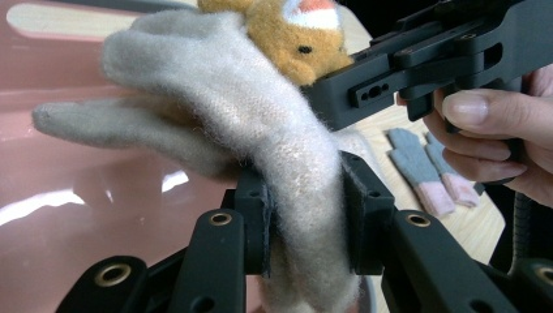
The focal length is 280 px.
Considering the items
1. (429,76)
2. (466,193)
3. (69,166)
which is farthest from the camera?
(466,193)

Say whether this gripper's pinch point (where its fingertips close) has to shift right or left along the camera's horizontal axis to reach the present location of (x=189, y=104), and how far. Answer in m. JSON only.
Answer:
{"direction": "left", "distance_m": 0.036}

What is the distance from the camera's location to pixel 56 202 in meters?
0.19

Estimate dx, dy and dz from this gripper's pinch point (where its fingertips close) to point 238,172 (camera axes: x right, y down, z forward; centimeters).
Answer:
(-2.3, -0.2, -1.5)

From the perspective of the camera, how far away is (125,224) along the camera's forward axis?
0.676ft

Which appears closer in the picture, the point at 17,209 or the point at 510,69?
the point at 510,69

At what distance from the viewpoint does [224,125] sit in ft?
0.28

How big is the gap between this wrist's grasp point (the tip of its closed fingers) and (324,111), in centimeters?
2.9

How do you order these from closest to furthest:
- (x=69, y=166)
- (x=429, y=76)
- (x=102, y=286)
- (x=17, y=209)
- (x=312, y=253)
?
(x=102, y=286) < (x=312, y=253) < (x=429, y=76) < (x=17, y=209) < (x=69, y=166)

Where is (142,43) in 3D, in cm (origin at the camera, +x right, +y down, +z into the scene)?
(-4.4, -3.7, 9.2)

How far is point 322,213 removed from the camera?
0.08 m

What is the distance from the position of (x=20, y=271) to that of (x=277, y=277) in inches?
6.74

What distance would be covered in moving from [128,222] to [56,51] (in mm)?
134

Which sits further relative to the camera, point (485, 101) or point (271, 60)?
point (485, 101)

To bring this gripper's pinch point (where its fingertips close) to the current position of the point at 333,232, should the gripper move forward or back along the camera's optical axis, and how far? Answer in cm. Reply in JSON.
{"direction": "back", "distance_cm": 3.2}

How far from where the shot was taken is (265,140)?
8.5 cm

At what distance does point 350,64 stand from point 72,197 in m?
0.20

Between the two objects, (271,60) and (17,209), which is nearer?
(271,60)

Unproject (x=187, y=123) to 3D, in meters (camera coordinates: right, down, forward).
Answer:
(-0.032, -0.012, 0.100)

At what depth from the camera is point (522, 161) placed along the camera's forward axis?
0.17m

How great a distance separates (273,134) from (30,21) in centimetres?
28.9

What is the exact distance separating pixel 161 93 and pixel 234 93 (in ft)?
0.08

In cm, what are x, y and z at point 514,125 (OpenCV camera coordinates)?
(11.1, -1.4, 13.1)

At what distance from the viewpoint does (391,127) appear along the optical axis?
1.651 feet

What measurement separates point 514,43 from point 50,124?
179 millimetres

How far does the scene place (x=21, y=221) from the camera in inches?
6.88

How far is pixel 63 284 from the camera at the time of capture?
0.17 m
